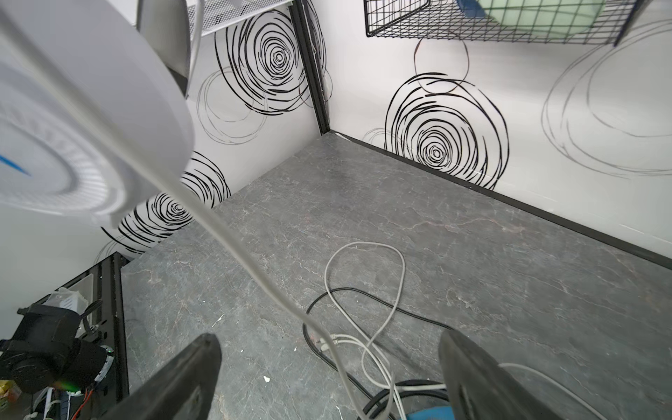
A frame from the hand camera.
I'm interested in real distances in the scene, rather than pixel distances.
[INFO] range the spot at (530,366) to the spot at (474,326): 6.6 centimeters
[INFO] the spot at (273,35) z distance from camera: 66.5 centimeters
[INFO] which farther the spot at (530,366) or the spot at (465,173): the spot at (465,173)
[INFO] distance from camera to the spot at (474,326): 33.6 centimeters
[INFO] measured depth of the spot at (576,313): 32.0 centimeters
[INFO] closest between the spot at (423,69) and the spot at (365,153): the spot at (423,69)
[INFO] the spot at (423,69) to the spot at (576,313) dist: 47.8 centimeters
